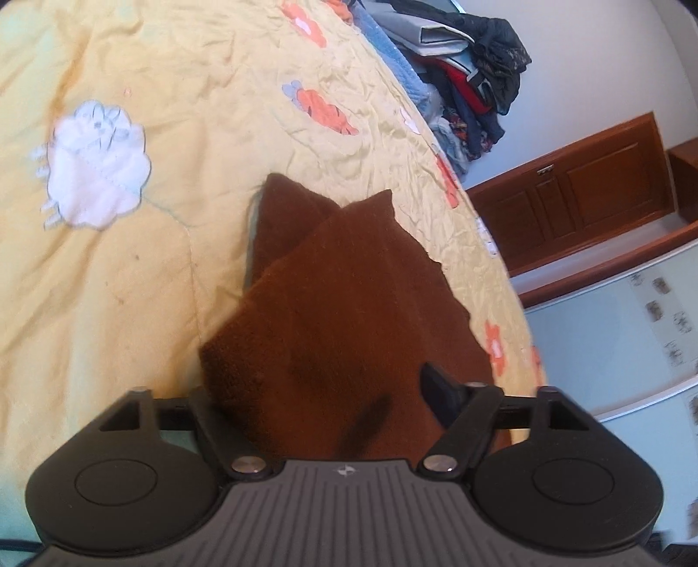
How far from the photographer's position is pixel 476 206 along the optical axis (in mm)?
2460

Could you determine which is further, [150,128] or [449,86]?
[449,86]

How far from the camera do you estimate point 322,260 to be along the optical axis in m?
0.190

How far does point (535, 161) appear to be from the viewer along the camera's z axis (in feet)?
6.852

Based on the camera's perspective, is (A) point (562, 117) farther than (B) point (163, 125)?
Yes

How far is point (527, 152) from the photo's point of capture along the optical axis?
81.76 inches

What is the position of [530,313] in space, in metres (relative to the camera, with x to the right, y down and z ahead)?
(0.988, 0.118, 1.555)

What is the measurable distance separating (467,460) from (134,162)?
0.175m

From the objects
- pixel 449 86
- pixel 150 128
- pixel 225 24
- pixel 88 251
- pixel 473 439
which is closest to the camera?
pixel 473 439

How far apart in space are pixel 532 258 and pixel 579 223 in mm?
549

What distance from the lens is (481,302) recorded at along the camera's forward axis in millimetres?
497

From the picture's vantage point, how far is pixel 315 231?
19.5cm

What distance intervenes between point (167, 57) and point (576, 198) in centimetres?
286.5

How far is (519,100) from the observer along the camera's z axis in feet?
6.093

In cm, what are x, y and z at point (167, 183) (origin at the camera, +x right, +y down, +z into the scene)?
(-8.8, -5.3, 13.9)

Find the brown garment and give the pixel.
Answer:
(340, 314)

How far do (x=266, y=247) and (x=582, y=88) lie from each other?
2739 mm

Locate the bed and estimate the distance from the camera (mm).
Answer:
[130, 305], 110 mm

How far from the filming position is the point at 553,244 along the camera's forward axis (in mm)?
2421
